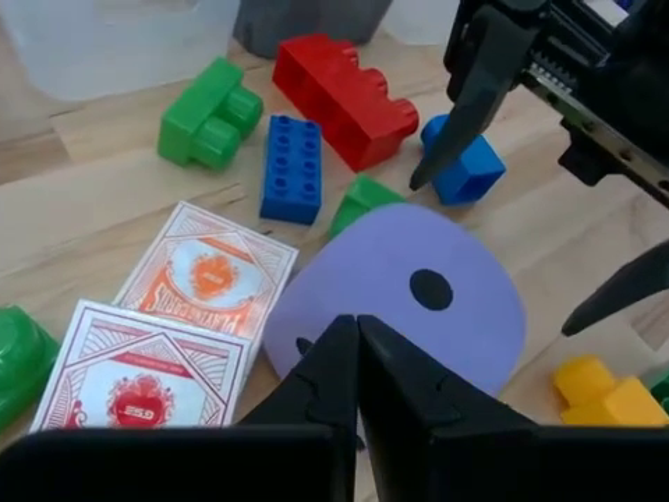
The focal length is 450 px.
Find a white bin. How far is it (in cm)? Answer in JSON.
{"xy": [101, 48], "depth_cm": 24.6}
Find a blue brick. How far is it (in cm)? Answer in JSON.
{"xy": [293, 169], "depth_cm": 25.8}
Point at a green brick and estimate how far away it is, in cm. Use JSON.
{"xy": [212, 117], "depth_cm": 25.2}
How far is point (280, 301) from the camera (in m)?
0.17
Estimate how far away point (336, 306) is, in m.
0.15
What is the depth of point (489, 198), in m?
0.32
